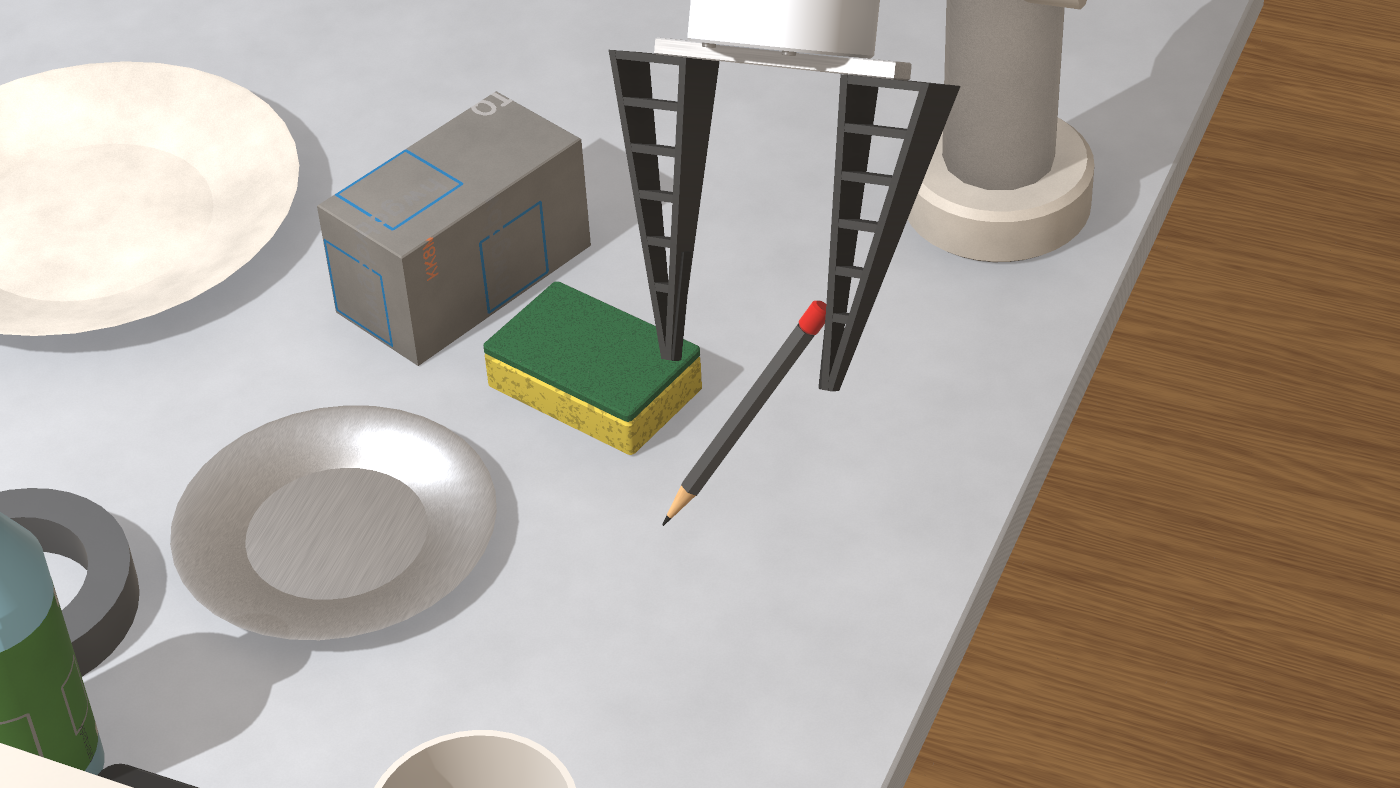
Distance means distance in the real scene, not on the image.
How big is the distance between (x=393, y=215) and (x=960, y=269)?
11.90 inches

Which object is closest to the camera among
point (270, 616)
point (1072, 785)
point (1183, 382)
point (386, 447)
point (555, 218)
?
point (270, 616)

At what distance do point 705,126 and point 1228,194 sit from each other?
1.949 metres

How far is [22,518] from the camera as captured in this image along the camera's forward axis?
127.3 cm

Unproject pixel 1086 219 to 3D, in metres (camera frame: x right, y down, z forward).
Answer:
(0.208, -0.094, 1.429)

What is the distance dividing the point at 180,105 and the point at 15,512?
1.095ft

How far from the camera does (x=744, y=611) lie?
4.075 ft

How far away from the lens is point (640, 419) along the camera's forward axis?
1.310 metres

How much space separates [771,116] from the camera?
1.517m

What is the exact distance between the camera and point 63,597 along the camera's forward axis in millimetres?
1266

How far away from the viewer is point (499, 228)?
4.501 ft

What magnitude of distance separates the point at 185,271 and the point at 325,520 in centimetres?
20.8

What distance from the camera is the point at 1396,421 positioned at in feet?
8.374

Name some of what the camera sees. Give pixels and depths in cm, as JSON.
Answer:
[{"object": "pencil", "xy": [750, 406], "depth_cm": 93.2}, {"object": "sponge", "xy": [591, 367], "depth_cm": 132.5}]

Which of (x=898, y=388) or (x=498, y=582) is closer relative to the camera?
(x=498, y=582)

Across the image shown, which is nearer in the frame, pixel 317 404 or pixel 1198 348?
pixel 317 404

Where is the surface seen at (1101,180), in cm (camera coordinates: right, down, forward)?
(22.1, -11.8, 146.3)

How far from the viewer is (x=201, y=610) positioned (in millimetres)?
1256
